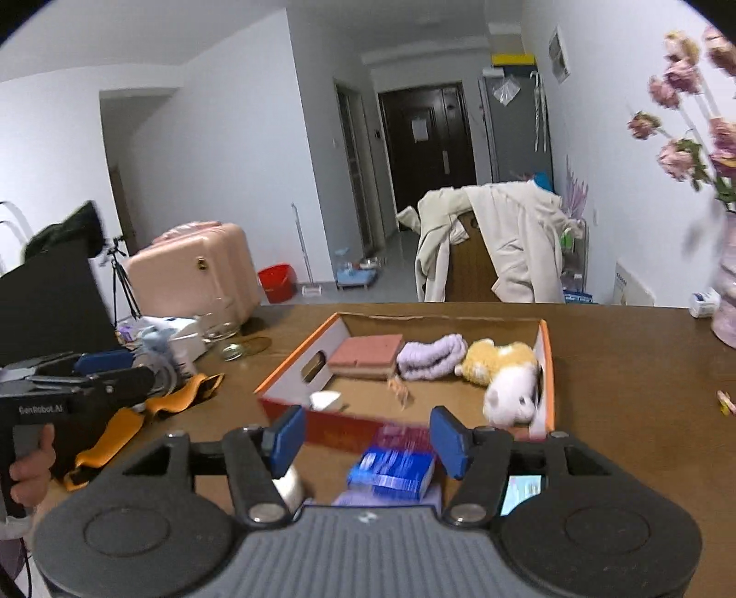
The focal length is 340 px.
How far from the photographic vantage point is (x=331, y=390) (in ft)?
1.61

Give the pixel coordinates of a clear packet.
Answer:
[399, 391]

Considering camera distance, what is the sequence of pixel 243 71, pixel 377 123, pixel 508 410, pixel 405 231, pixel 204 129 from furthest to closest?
pixel 405 231 > pixel 377 123 > pixel 204 129 > pixel 243 71 > pixel 508 410

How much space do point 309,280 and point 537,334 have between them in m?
2.83

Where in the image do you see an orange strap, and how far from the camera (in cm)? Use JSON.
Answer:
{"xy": [135, 417], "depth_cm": 46.9}

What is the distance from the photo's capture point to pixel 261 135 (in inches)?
99.49

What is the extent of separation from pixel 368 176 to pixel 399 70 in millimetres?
1709

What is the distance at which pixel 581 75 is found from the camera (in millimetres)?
1125

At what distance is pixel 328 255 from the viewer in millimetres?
2945

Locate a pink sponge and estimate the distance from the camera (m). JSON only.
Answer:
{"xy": [368, 354], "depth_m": 0.497}

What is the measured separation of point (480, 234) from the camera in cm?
108.6

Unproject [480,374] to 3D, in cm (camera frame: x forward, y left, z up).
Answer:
(41.9, -14.1, -5.4)

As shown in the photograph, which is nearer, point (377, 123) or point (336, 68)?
point (336, 68)

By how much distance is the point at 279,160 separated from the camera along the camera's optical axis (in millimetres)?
2611

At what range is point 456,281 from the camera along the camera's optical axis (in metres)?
1.17

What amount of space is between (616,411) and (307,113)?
2967mm

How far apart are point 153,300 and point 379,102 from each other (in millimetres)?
4572

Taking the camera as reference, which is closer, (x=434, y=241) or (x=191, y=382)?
(x=191, y=382)

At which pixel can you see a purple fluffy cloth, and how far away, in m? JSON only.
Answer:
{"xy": [430, 356], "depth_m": 0.457}

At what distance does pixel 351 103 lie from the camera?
3.44 metres

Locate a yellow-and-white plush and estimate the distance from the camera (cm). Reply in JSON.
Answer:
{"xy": [501, 368], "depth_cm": 39.6}

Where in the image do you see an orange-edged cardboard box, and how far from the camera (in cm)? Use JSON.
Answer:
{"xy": [294, 363], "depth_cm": 45.5}

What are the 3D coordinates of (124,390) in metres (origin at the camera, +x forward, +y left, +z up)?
(0.186, 0.165, -0.040)
